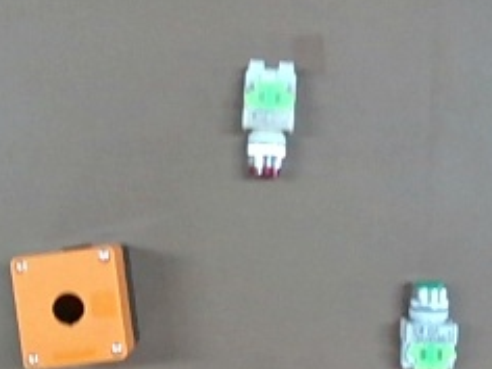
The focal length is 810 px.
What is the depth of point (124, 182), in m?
0.605
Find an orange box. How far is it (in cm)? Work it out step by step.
Position in the image: (71, 292)
Edge pixels: (67, 249), (81, 365)
Apparent span = sqrt((81 - 67)^2 + (365 - 249)^2) = 117 px
Real span ≈ 7.9 cm
Depth = focal length * real span / apparent span = 810 * 7.9 / 117 = 54.7 cm
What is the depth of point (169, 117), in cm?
60.5
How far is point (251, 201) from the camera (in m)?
0.606
